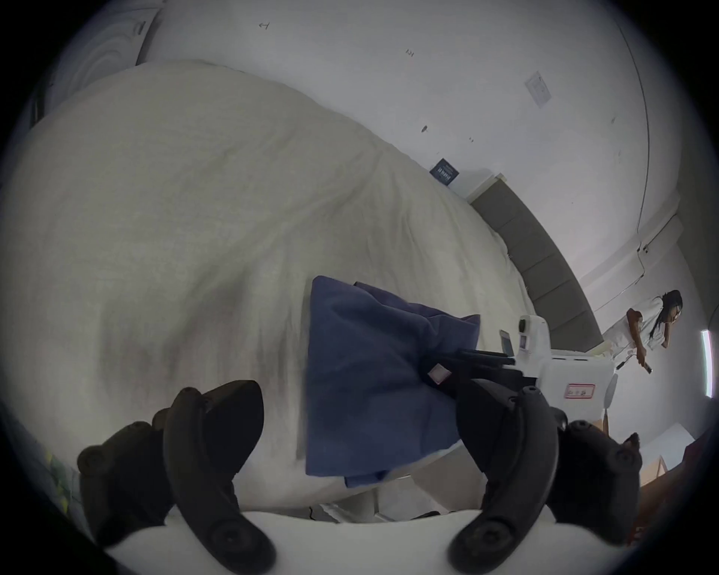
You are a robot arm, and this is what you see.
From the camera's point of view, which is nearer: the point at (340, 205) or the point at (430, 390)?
point at (430, 390)

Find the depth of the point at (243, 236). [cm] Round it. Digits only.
18

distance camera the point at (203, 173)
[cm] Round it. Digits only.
18

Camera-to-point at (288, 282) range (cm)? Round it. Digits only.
19

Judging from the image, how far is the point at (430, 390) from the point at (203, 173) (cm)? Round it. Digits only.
36

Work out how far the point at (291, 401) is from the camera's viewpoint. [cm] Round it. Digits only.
14

